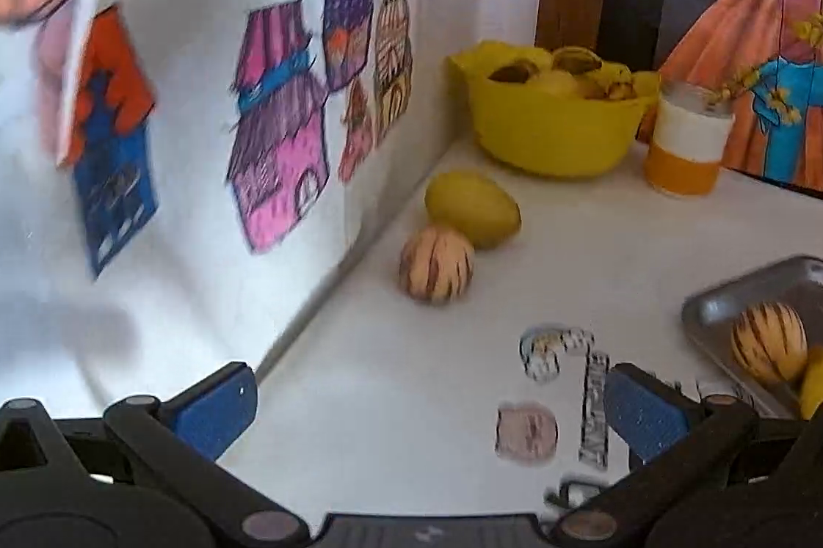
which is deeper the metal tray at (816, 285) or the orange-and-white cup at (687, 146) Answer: The orange-and-white cup sits farther back.
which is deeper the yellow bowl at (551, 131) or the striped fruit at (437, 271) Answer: The yellow bowl sits farther back.
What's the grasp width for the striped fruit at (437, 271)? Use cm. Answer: Somewhere near 4.6 centimeters.
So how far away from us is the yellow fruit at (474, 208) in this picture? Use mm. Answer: Approximately 392 millimeters.
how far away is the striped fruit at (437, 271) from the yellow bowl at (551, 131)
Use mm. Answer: I get 213 millimeters.
